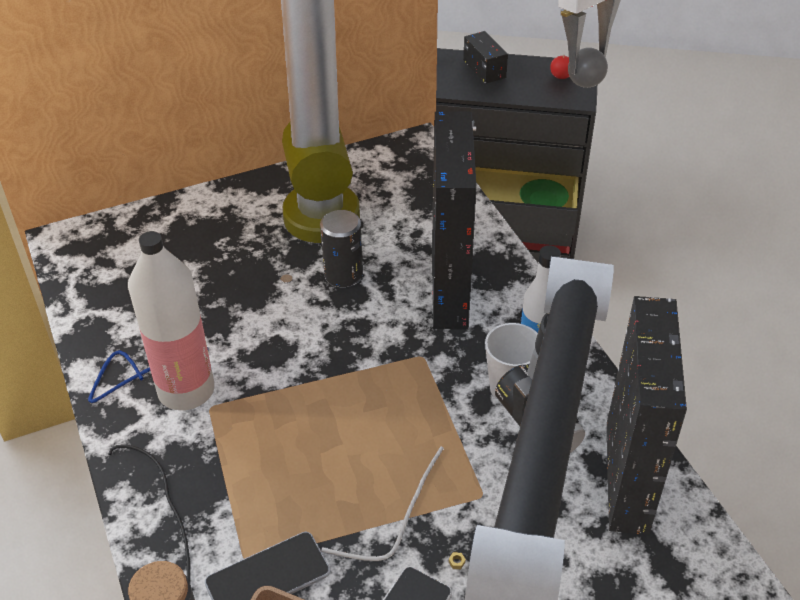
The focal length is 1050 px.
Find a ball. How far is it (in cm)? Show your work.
Pixel: (589, 68)
Edge pixels: (576, 83), (601, 52)
Size in pixels = sqrt((601 - 576)^2 + (83 - 52)^2) = 40 px
Real size ≈ 6.5 cm
Depth = focal length * real size / size in pixels = 1050 * 6.5 / 40 = 170.6 cm
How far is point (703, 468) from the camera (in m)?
2.630
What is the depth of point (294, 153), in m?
1.744
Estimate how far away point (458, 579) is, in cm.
138.5
